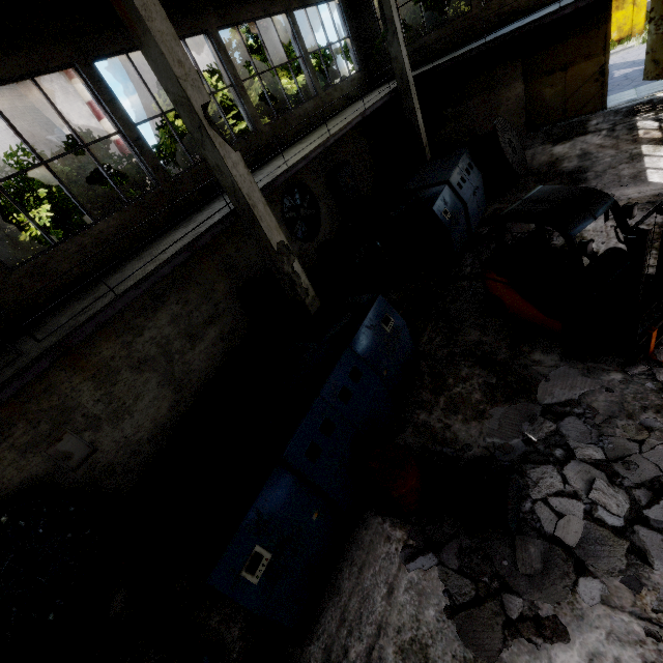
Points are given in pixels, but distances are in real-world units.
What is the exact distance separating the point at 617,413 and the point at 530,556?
8.23 ft

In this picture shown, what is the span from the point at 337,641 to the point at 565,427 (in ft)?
14.1

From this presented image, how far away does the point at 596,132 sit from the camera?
12.0 meters

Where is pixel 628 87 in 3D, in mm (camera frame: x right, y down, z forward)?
(13465, -11068, 15039)

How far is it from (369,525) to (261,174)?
8899 mm

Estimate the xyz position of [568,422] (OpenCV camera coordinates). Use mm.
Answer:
(3590, 1375, 5027)

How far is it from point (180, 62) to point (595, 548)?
9.16 meters

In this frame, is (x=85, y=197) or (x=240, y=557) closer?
(x=240, y=557)

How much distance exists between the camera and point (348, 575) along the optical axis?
470 centimetres

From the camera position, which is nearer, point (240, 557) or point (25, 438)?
point (240, 557)

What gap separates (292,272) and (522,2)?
13.9m

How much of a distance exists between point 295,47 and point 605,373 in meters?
14.3

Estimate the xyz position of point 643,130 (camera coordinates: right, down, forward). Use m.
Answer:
(10.11, -6.52, 10.73)

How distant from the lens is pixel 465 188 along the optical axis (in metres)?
9.82

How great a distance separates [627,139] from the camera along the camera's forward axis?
10719 millimetres

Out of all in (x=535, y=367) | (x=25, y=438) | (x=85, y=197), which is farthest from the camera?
(x=85, y=197)

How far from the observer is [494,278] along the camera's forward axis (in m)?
6.60

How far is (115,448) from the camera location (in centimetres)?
763

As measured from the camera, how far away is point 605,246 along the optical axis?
751cm

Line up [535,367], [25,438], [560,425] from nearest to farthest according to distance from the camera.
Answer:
[560,425], [535,367], [25,438]

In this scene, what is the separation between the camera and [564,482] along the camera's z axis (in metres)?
4.24

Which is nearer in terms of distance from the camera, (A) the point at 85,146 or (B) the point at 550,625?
(B) the point at 550,625

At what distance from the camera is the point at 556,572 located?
12.6 ft
